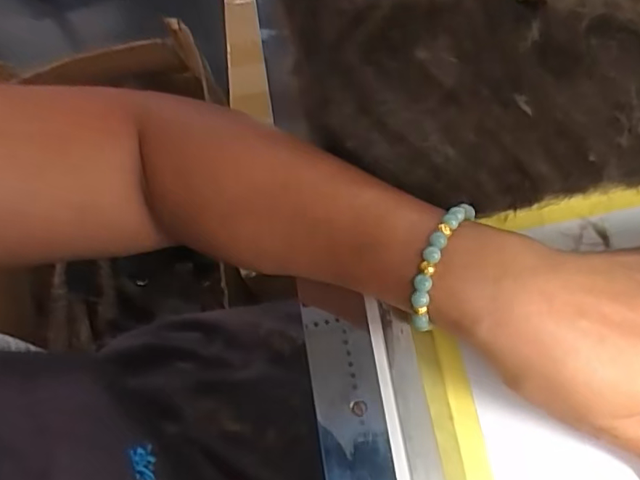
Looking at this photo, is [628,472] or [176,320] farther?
[176,320]

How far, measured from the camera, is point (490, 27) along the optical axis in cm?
24.8

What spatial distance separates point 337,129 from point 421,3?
74 millimetres

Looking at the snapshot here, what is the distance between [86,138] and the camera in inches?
10.91

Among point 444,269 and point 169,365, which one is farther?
point 169,365

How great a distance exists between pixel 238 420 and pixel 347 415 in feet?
0.604

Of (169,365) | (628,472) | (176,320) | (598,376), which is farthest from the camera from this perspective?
(176,320)

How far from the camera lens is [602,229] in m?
0.292

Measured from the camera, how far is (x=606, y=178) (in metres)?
0.274

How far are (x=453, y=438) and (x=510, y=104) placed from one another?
17.1 centimetres

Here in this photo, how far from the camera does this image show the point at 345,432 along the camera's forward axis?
0.884 feet

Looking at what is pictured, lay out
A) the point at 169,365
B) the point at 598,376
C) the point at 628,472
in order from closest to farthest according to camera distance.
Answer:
the point at 598,376 → the point at 628,472 → the point at 169,365

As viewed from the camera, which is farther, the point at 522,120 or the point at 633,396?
the point at 522,120

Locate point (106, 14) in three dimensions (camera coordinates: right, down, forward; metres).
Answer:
(-0.559, -0.601, 1.465)

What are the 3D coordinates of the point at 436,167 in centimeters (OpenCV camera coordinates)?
(6.0, -3.7, 26.0)

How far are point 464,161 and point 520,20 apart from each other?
74 millimetres

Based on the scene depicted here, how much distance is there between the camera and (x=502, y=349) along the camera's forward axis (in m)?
0.216

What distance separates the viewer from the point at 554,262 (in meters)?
0.219

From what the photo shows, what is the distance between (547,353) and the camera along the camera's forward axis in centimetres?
21.2

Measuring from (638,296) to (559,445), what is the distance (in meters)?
0.086

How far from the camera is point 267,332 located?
49.1 centimetres

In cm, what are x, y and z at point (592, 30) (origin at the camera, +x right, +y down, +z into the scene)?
(14.0, -10.8, 25.4)
